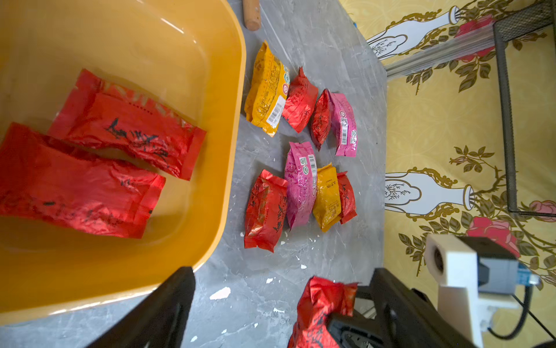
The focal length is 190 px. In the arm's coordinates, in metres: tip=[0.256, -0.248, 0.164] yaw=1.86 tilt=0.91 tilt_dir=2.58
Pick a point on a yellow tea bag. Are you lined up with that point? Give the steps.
Yellow tea bag: at (265, 102)
Where the gripper would land if it went straight down: (186, 232)
Gap right in the picture ≈ 0.092 m
Gap up in the picture ≈ 0.146 m
Picture right, in the arm's axes = (cos(yaw), sin(yaw)) = (cos(1.86), sin(1.86)) = (-0.285, 0.958)
Picture up, in the arm's axes = (-sin(yaw), cos(yaw)) = (-0.958, -0.285)
Move = gap right · picture right + gap up · picture up = 0.092 · (-0.285, 0.958) + 0.146 · (-0.958, -0.285) = (-0.166, 0.047) m
New position = tip + move = (0.256, -0.248) + (-0.166, 0.047) = (0.090, -0.201) m
Distance to move = √((-0.166)² + 0.047²) = 0.173 m
Lined up (within 0.02 m)? 0.173 ≥ 0.02, so no
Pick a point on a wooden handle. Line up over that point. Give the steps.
Wooden handle: at (252, 18)
Where the gripper would land if it went straight down: (186, 232)
Gap right in the picture ≈ 0.078 m
Gap up in the picture ≈ 0.254 m
Picture right, in the arm's axes = (cos(yaw), sin(yaw)) = (cos(1.86), sin(1.86)) = (-0.285, 0.958)
Picture up, in the arm's axes = (-sin(yaw), cos(yaw)) = (-0.958, -0.285)
Move = gap right · picture right + gap up · picture up = 0.078 · (-0.285, 0.958) + 0.254 · (-0.958, -0.285) = (-0.266, 0.002) m
New position = tip + move = (0.256, -0.248) + (-0.266, 0.002) = (-0.010, -0.246) m
Distance to move = √((-0.266)² + 0.002²) = 0.266 m
Lined up before moving (within 0.02 m)? 0.266 ≥ 0.02, so no
